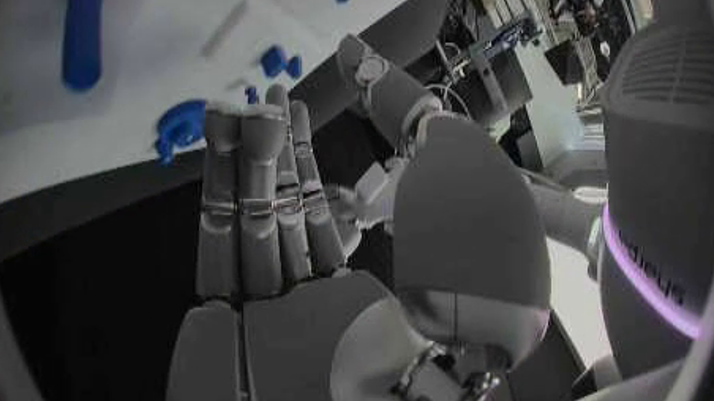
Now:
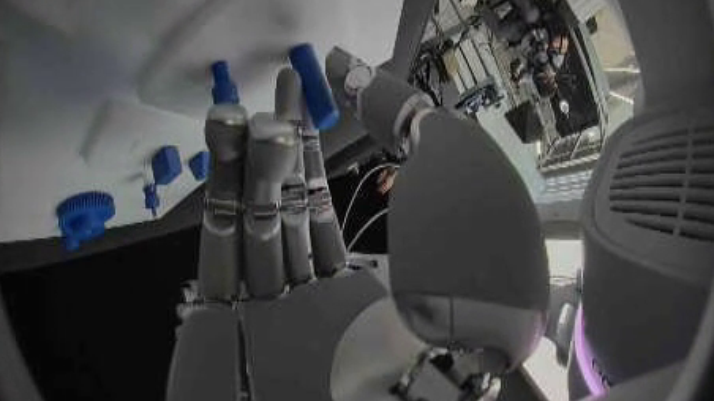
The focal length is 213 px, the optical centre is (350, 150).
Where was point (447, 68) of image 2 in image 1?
[483, 2]
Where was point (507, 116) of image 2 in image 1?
[547, 54]
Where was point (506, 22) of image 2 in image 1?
out of view
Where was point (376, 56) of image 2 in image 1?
out of view
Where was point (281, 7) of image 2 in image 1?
out of view
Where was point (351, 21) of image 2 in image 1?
out of view
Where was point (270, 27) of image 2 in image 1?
out of view
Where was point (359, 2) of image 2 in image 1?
out of view
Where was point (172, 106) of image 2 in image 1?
[291, 6]
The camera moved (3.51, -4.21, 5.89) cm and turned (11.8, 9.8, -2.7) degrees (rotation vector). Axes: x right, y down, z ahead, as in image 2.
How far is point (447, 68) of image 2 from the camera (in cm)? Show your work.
Same point in image 1: (483, 2)
Lens distortion: too large to triangulate
Estimated depth ≈ 117.9 cm
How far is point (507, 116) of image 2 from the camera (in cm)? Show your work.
Same point in image 1: (547, 54)
Lens distortion: too large to triangulate
Estimated depth ≈ 268.0 cm
